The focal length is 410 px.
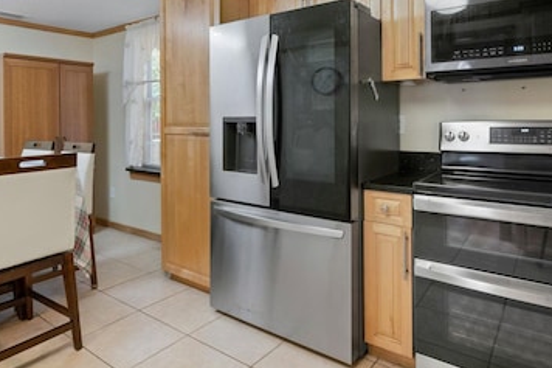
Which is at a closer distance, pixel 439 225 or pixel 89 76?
pixel 439 225

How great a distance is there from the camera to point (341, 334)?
2218mm

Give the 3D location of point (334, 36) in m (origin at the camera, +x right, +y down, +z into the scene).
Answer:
(0.28, -0.75, 2.03)

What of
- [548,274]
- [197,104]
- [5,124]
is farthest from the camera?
[5,124]

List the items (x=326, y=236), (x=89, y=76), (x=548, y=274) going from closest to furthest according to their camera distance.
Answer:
(x=548, y=274), (x=326, y=236), (x=89, y=76)

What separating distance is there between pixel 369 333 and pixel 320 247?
500mm

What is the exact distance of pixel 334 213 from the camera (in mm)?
2158

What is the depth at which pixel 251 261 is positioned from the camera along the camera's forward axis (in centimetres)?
246

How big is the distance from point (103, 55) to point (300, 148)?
341 cm

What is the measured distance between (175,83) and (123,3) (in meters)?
1.21

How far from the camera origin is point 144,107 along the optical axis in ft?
13.2

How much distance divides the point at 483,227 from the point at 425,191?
0.83ft

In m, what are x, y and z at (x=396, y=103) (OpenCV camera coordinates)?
(0.71, -0.51, 2.58)

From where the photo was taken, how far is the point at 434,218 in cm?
199

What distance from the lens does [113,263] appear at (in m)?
3.49

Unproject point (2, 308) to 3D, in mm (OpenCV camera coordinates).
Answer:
(-1572, 706, 2224)

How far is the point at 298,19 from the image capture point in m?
2.11

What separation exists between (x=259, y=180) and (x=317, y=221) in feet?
1.28

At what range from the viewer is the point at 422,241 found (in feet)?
6.71

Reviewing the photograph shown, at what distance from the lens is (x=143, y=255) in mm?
3717

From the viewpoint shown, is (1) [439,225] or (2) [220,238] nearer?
(1) [439,225]

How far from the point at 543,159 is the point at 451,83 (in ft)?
1.88

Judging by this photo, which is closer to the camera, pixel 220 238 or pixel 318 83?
pixel 318 83
